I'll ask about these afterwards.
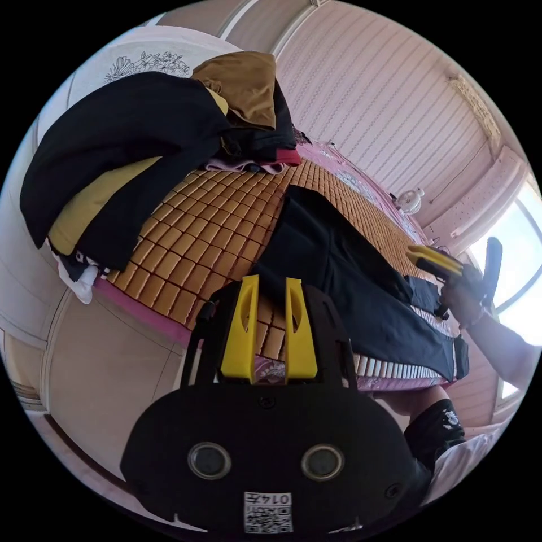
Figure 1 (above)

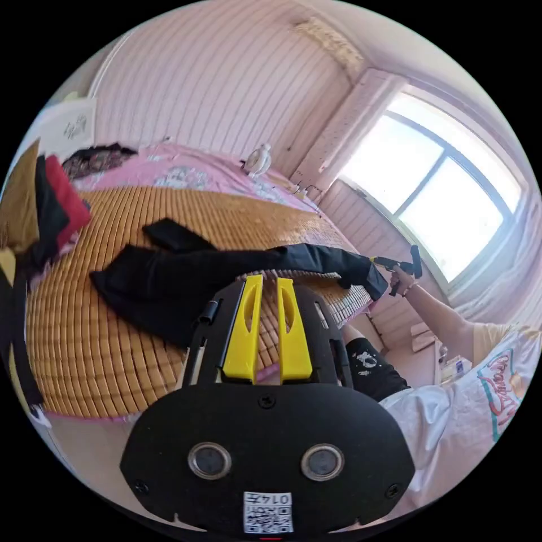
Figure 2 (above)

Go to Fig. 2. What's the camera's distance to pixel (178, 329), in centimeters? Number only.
31.1

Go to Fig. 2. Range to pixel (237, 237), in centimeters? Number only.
63.2

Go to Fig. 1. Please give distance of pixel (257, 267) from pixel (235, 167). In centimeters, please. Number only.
27.2

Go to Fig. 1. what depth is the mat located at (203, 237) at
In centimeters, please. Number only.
22.0

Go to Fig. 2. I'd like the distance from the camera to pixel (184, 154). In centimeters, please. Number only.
98.7

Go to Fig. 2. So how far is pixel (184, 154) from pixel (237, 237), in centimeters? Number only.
113.1

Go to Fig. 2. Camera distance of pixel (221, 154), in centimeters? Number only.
135.0

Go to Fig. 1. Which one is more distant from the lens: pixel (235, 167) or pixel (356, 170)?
pixel (356, 170)

